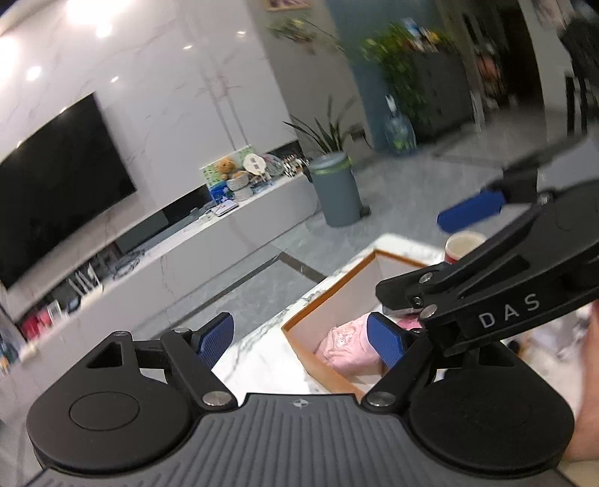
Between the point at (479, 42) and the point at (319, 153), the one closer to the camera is the point at (319, 153).
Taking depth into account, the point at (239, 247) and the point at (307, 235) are 1.4 feet apart.
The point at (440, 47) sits 7.4 feet from the camera.
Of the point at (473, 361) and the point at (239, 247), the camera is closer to the point at (473, 361).
